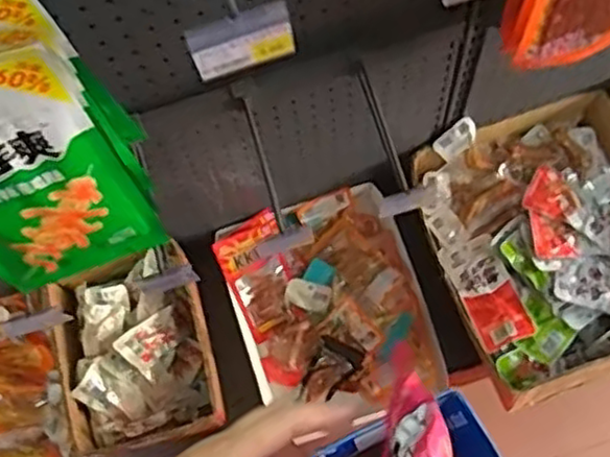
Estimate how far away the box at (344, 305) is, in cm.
114.9
